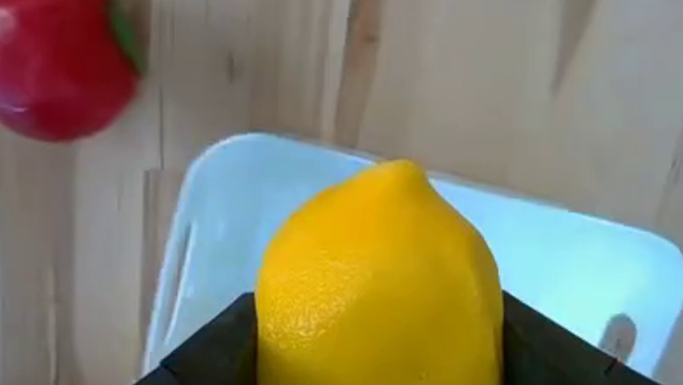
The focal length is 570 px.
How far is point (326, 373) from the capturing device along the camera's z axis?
0.274 feet

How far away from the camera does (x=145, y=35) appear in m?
0.252

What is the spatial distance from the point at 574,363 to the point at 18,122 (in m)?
0.199

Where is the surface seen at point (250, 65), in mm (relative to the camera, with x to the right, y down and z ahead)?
(-42, -58, 261)

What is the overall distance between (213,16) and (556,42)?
161mm

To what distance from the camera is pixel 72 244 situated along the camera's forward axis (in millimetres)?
268

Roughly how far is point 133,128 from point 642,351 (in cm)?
23.8

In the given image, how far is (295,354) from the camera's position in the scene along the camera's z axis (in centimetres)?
8.5

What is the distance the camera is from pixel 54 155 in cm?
25.8

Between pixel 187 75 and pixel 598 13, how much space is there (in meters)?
0.195

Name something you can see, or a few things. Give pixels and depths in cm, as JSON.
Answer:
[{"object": "white tray", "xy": [596, 270], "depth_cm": 24.2}, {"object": "yellow lemon", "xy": [380, 340], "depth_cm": 8.4}]

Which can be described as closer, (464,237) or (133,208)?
(464,237)

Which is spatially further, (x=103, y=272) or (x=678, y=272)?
(x=103, y=272)

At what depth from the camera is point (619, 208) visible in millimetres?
298

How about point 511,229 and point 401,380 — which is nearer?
point 401,380

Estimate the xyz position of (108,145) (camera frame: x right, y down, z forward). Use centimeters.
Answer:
(-10.9, -2.2, 26.0)

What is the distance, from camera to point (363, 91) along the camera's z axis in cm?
26.9

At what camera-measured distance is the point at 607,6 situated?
0.901ft
